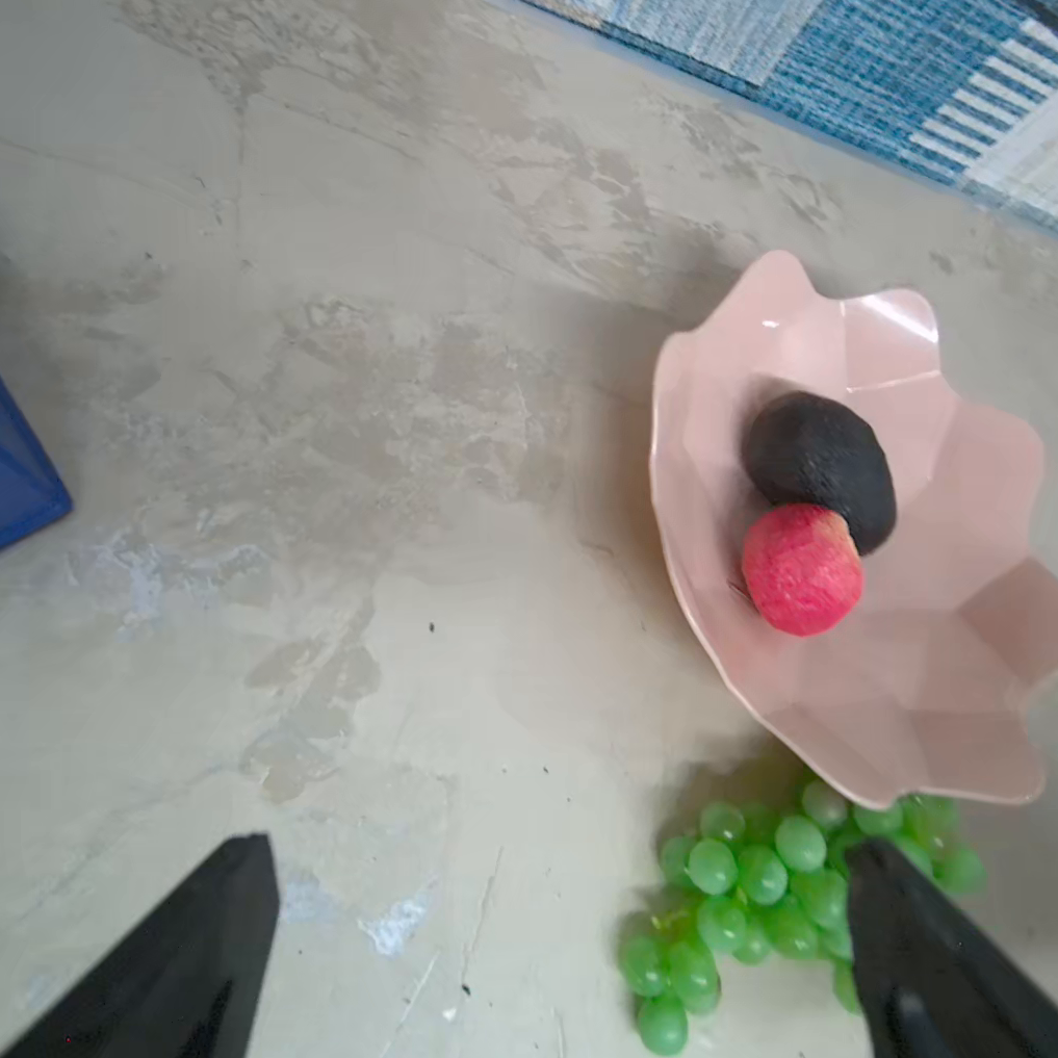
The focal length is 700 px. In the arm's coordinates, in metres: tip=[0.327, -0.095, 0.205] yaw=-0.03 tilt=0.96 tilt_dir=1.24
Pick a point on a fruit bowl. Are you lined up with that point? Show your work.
Fruit bowl: pixel (981, 676)
Going straight down, the gripper lands at: (352, 850)
Error right in the image ≈ 0.295 m
Error up in the image ≈ 0.068 m
Image right, in the arm's axes = (cos(yaw), sin(yaw)) = (cos(-0.03), sin(-0.03)) = (1.000, -0.030)
Image up, in the arm's axes = (-sin(yaw), cos(yaw)) = (0.030, 1.000)
Move = error right × image right + error up × image up = 0.295 × (1.000, -0.030) + 0.068 × (0.030, 1.000) = (0.297, 0.059) m
Goal = tip + move = (0.327, -0.095) + (0.297, 0.059) = (0.624, -0.036) m
Distance to move = √(0.297² + 0.059²) = 0.303 m
Lined up (within 0.02 m)? 0.303 ≥ 0.02, so no
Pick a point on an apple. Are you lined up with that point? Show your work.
Apple: pixel (799, 572)
Going straight down, the gripper lands at: (352, 850)
Error right in the image ≈ 0.173 m
Error up in the image ≈ 0.100 m
Image right, in the arm's axes = (cos(yaw), sin(yaw)) = (cos(-0.03), sin(-0.03)) = (1.000, -0.030)
Image up, in the arm's axes = (-sin(yaw), cos(yaw)) = (0.030, 1.000)
Move = error right × image right + error up × image up = 0.173 × (1.000, -0.030) + 0.100 × (0.030, 1.000) = (0.176, 0.095) m
Goal = tip + move = (0.327, -0.095) + (0.176, 0.095) = (0.503, 0.000) m
Distance to move = √(0.176² + 0.095²) = 0.200 m
Lined up (within 0.02 m)? 0.200 ≥ 0.02, so no
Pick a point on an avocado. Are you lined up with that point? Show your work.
Avocado: pixel (822, 466)
Going straight down, the gripper lands at: (352, 850)
Error right in the image ≈ 0.193 m
Error up in the image ≈ 0.151 m
Image right, in the arm's axes = (cos(yaw), sin(yaw)) = (cos(-0.03), sin(-0.03)) = (1.000, -0.030)
Image up, in the arm's axes = (-sin(yaw), cos(yaw)) = (0.030, 1.000)
Move = error right × image right + error up × image up = 0.193 × (1.000, -0.030) + 0.151 × (0.030, 1.000) = (0.198, 0.145) m
Goal = tip + move = (0.327, -0.095) + (0.198, 0.145) = (0.525, 0.050) m
Distance to move = √(0.198² + 0.145²) = 0.245 m
Lined up (within 0.02 m)? 0.245 ≥ 0.02, so no
